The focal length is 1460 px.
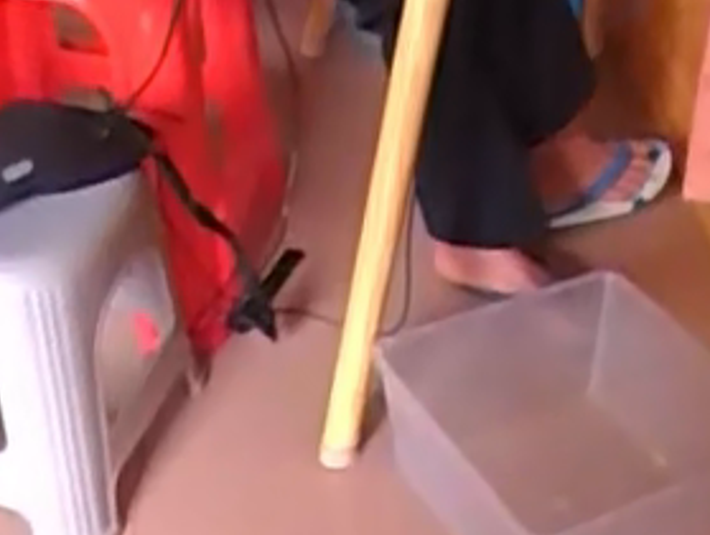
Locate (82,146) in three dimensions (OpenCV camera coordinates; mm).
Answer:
(-255, -114, 1380)

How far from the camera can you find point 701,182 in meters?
1.374

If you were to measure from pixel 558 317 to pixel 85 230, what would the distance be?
517 millimetres

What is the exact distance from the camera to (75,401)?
1366 millimetres

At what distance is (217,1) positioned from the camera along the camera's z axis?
7.358 feet

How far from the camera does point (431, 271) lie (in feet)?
5.952

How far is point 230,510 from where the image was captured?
1.482 metres

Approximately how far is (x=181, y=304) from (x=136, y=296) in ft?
0.266

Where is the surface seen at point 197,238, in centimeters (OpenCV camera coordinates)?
(-16.2, -3.1, 151.5)

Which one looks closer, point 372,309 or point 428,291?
point 372,309

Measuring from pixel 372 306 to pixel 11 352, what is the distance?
35.6cm

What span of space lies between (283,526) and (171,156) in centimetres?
39.4

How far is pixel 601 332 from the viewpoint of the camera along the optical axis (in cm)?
158.0

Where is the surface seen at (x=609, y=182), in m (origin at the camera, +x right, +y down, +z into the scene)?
(0.325, -0.109, 1.853)

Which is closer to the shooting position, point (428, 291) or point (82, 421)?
point (82, 421)

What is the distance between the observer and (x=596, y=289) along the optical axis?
155.8 cm

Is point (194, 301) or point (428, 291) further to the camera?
point (428, 291)

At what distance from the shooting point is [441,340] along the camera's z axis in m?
1.633

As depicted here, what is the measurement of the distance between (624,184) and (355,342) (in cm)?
53.3

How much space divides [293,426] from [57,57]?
25.10 inches

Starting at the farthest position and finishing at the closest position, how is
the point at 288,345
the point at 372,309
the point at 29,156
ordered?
the point at 288,345
the point at 372,309
the point at 29,156

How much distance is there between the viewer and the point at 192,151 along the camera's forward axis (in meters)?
1.549

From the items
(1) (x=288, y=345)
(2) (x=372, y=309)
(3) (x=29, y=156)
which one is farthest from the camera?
(1) (x=288, y=345)
